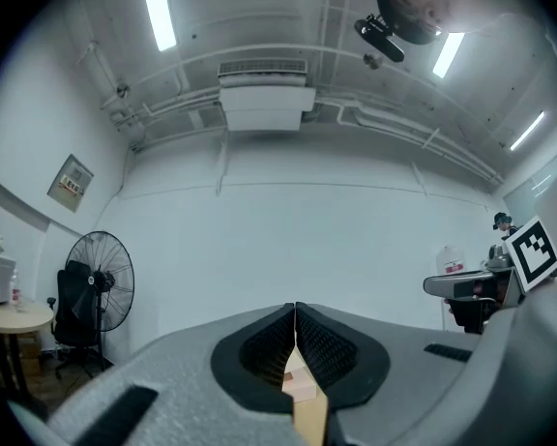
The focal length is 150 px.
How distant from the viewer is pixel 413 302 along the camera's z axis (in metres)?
0.940

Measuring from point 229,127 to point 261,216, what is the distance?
119.6cm

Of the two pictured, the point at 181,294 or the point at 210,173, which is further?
the point at 210,173

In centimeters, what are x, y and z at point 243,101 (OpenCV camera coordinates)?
(-38.9, -129.5, 130.0)

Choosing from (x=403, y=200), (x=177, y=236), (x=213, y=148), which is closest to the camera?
(x=177, y=236)

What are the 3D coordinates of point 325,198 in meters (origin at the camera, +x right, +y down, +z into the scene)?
(0.466, -0.245, 1.407)

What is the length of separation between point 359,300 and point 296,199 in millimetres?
1065

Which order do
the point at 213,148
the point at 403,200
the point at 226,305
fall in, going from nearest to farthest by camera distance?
the point at 226,305, the point at 403,200, the point at 213,148

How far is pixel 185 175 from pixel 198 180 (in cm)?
23.9

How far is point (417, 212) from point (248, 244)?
1.971m

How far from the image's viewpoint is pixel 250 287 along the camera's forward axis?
1.073m

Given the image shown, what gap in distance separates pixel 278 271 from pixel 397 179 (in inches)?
75.09

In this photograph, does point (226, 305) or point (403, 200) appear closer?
point (226, 305)

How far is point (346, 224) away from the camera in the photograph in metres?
1.286

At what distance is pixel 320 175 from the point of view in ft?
5.034

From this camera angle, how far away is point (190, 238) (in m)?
1.248

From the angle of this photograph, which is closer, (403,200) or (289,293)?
(289,293)

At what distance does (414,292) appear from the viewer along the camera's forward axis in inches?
38.50

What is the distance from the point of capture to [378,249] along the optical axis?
117.8cm

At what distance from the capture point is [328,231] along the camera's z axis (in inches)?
49.58

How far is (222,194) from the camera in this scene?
1.437 metres

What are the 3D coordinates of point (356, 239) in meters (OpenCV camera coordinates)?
(0.710, 0.146, 1.224)

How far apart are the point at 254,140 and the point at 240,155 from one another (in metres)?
0.329
